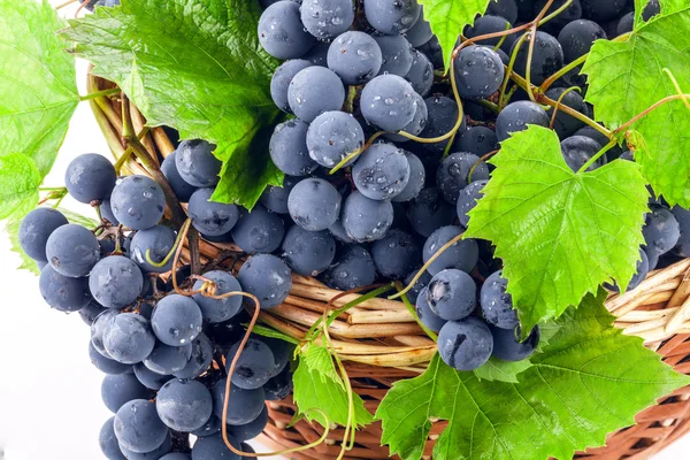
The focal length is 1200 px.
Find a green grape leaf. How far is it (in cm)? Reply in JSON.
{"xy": [559, 224], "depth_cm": 36.6}
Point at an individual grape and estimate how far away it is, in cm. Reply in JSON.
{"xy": [315, 92], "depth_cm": 36.0}
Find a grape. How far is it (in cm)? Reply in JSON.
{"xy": [334, 138], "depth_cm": 35.5}
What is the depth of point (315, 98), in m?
0.361
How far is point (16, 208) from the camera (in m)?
0.397
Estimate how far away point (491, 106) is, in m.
0.409
